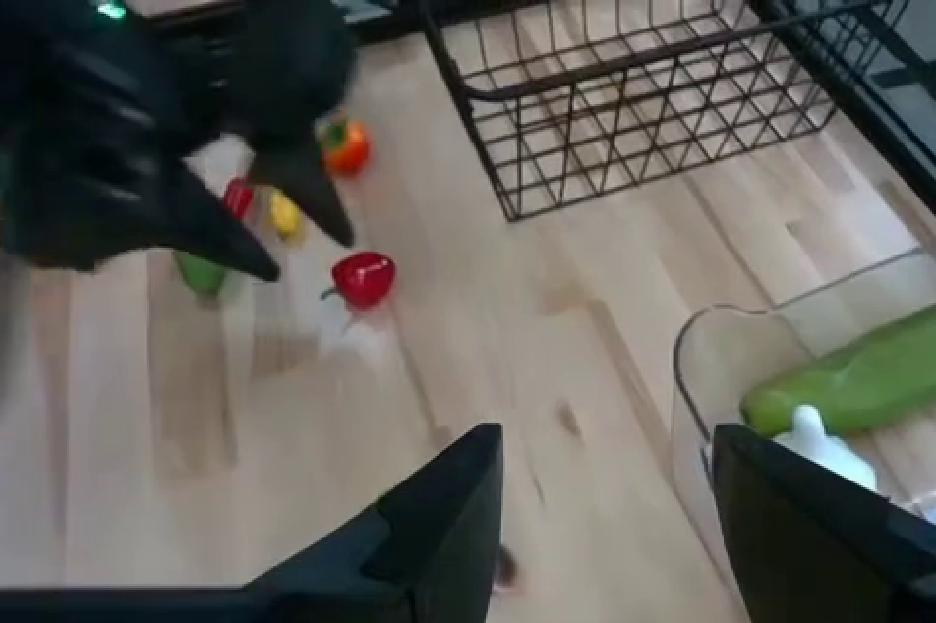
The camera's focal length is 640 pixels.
* **the cucumber at <899, 362> L-R distance from jaws (millimeters):** right 152
* **end effector to the cucumber at <899, 362> axial (millimeters):** 192
